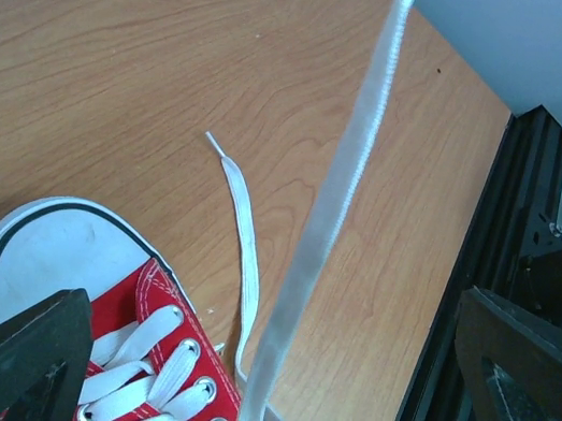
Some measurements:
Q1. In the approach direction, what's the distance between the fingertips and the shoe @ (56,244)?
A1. 66 mm

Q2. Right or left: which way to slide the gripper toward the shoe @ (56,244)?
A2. Left

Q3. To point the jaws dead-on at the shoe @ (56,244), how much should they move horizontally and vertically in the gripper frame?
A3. 87 mm to the left, 27 mm down

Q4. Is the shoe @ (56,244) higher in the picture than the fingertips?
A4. Yes

